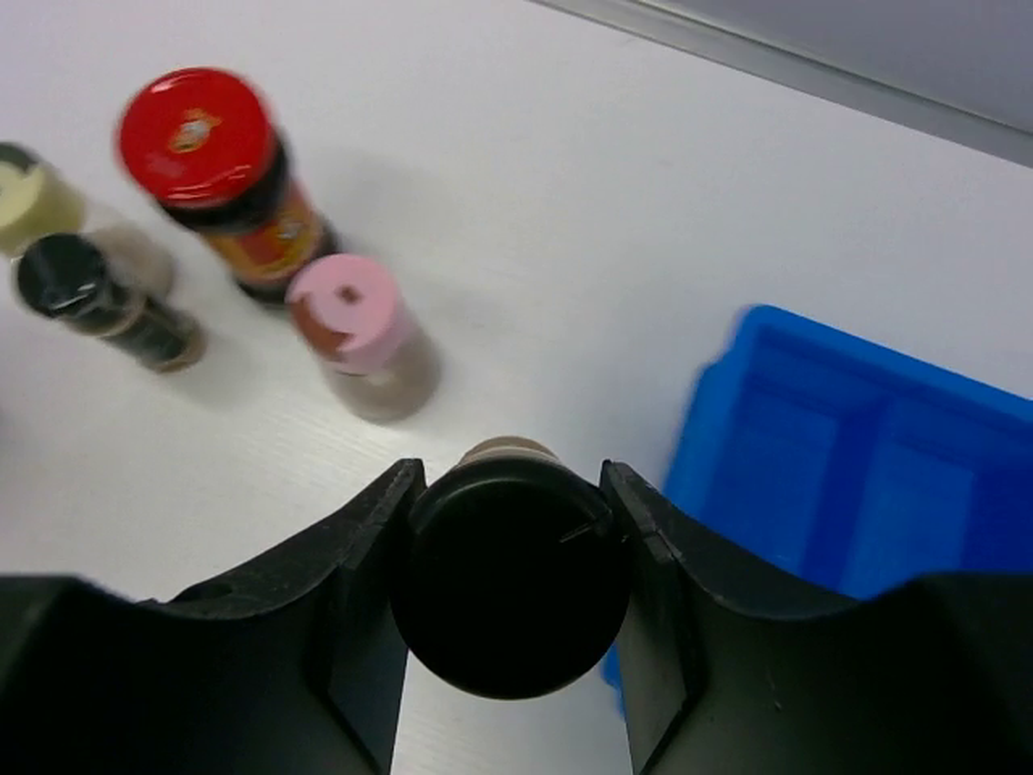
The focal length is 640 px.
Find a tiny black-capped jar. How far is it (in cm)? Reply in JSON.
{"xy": [96, 299], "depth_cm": 28.3}
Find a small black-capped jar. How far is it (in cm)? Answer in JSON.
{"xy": [509, 591], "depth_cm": 10.1}
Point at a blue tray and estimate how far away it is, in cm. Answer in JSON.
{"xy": [872, 469], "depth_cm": 33.6}
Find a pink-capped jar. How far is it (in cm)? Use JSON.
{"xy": [359, 323], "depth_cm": 27.4}
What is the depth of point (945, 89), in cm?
43.7
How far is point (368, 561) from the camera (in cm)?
9.3
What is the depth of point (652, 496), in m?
0.116
